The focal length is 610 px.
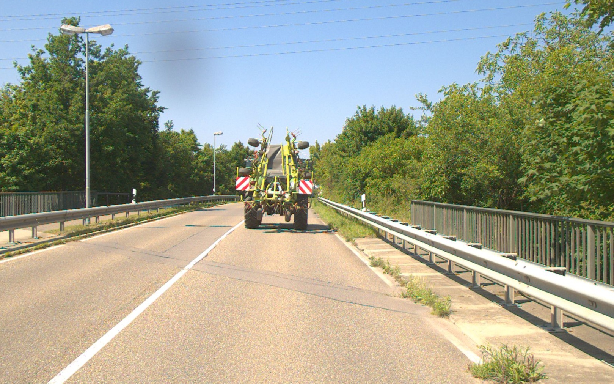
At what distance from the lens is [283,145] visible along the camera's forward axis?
1983 centimetres

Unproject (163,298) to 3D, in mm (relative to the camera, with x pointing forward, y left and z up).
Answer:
(8246, 1940, -1367)

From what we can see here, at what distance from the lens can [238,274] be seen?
10.7 metres

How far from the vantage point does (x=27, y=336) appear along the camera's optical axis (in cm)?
611

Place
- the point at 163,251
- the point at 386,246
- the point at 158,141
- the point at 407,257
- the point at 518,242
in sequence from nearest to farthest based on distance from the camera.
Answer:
the point at 518,242
the point at 407,257
the point at 163,251
the point at 386,246
the point at 158,141

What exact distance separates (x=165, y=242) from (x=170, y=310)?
30.1ft

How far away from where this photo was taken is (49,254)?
12990mm

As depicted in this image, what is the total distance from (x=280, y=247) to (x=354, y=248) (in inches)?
74.6

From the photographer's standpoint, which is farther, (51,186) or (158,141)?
(158,141)

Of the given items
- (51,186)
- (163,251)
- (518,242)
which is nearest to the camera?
(518,242)

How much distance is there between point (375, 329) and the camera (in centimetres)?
667

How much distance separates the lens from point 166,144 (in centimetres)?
5957

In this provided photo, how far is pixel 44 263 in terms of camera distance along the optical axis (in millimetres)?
11556

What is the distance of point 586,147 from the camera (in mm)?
8164

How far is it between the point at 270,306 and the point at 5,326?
3078mm

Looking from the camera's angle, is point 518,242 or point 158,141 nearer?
point 518,242

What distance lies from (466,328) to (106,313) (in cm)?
415

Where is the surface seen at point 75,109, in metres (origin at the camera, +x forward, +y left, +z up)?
(31.37, 11.99, 4.09)

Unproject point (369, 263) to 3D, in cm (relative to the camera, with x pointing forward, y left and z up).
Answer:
(1256, -128, -138)

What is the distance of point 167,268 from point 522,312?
653cm

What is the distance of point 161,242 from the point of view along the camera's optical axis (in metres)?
16.4

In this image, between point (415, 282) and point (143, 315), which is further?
point (415, 282)

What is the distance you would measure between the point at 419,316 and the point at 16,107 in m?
32.5
